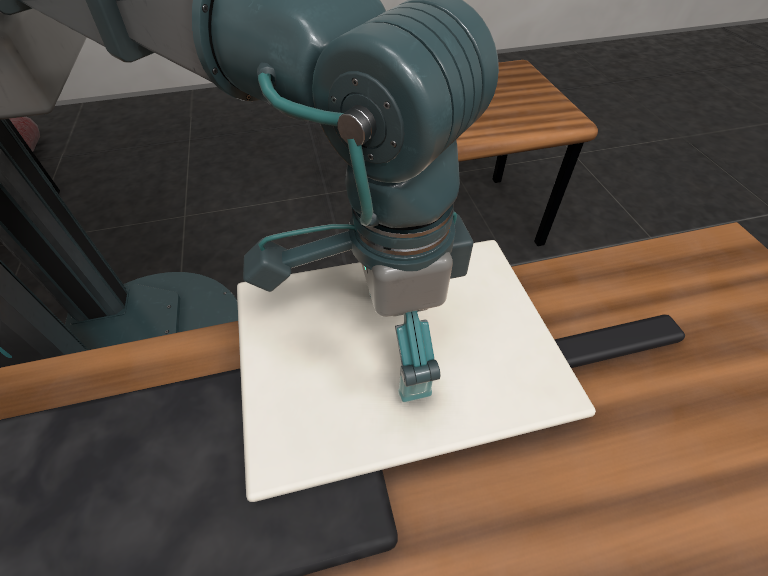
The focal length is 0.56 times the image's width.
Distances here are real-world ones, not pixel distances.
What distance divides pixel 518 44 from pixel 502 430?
2.88 meters

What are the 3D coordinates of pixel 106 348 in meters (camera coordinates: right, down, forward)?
(-0.268, 0.058, 0.423)

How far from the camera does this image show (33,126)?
1.94m

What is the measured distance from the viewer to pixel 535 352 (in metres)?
0.39

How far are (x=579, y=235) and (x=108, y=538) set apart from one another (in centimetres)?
162.2

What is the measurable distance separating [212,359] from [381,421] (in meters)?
0.18

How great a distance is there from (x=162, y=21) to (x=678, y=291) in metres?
0.51

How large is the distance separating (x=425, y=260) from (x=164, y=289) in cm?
105.2

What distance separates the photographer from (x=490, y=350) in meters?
0.39

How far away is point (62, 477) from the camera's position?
329 mm

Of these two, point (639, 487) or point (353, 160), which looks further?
point (639, 487)

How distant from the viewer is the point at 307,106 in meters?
0.21

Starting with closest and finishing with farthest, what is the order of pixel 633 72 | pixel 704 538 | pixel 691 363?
1. pixel 704 538
2. pixel 691 363
3. pixel 633 72

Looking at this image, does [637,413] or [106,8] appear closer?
[106,8]

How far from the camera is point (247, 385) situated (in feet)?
1.19

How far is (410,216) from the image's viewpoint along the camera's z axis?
23.6cm

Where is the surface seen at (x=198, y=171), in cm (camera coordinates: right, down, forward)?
(-79.1, -49.7, 186.5)

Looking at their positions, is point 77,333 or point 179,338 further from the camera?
point 77,333

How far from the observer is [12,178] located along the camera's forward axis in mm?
762

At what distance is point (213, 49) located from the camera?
0.23m

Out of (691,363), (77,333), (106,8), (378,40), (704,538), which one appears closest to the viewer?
(378,40)

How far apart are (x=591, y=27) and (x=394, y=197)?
10.349ft

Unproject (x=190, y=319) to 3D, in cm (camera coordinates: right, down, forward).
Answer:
(-47.4, 7.7, 107.3)
